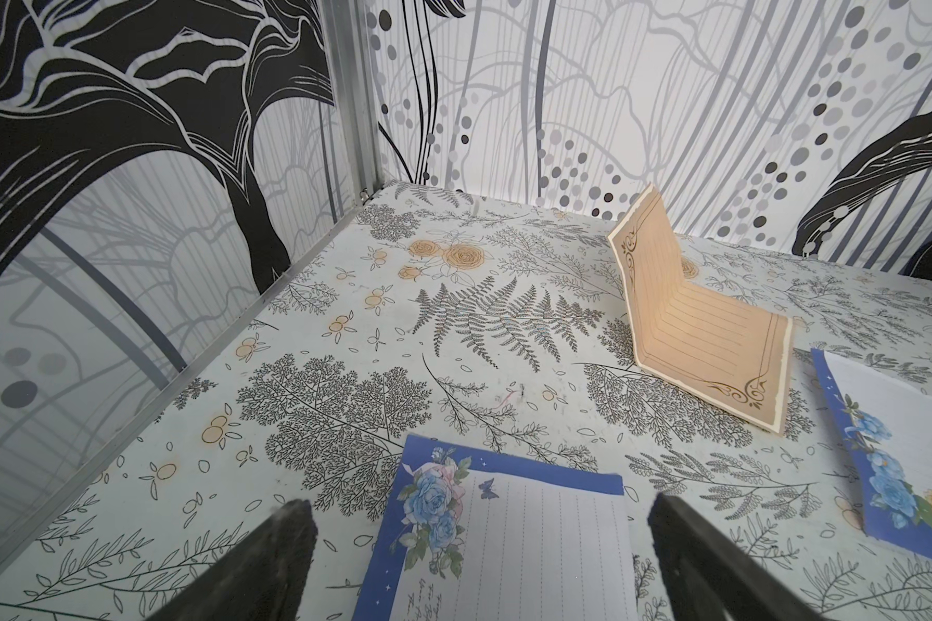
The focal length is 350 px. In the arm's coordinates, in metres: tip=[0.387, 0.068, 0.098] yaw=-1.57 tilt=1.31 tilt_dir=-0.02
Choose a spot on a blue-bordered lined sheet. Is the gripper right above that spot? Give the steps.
Blue-bordered lined sheet: pixel (503, 540)
Where the gripper would land: (461, 598)
Offset right in the image ≈ 0.021 m
Offset up in the image ≈ 0.022 m
Image right, in the arm's axes = (cos(yaw), sin(yaw)) = (cos(-1.57), sin(-1.57)) = (0.001, -1.000)
Image up, in the arm's axes = (-sin(yaw), cos(yaw)) = (1.000, 0.001)
Move = offset right × image right + offset up × image up = 0.021 × (0.001, -1.000) + 0.022 × (1.000, 0.001) = (0.022, -0.021) m
New position = tip + move = (0.387, 0.068) + (0.022, -0.021) = (0.409, 0.047) m
Distance to move = √(0.022² + (-0.021)²) = 0.030 m
Lined up (within 0.02 m)? 0.030 ≥ 0.02, so no
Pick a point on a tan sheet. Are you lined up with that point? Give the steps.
Tan sheet: pixel (711, 343)
Where the gripper would land: (461, 598)
Offset right in the image ≈ 0.196 m
Offset up in the image ≈ 0.157 m
Image right, in the arm's axes = (cos(yaw), sin(yaw)) = (cos(-1.57), sin(-1.57)) = (0.001, -1.000)
Image up, in the arm's axes = (-sin(yaw), cos(yaw)) = (1.000, 0.001)
Move = offset right × image right + offset up × image up = 0.196 × (0.001, -1.000) + 0.157 × (1.000, 0.001) = (0.157, -0.196) m
New position = tip + move = (0.387, 0.068) + (0.157, -0.196) = (0.544, -0.128) m
Distance to move = √(0.157² + (-0.196)²) = 0.251 m
Lined up (within 0.02 m)? 0.251 ≥ 0.02, so no
